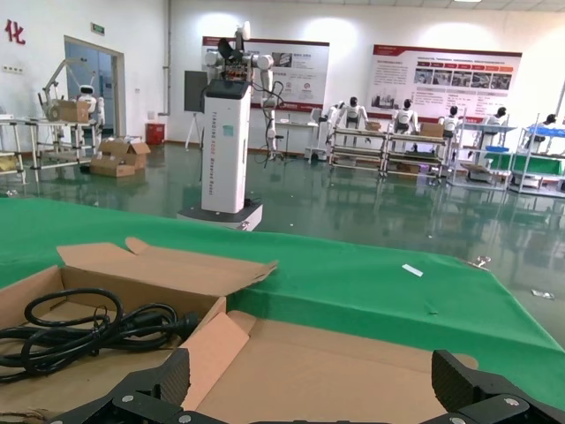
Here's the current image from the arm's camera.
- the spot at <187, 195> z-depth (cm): 410
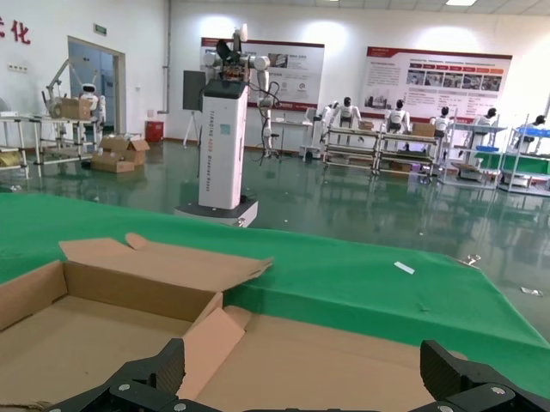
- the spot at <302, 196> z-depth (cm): 420
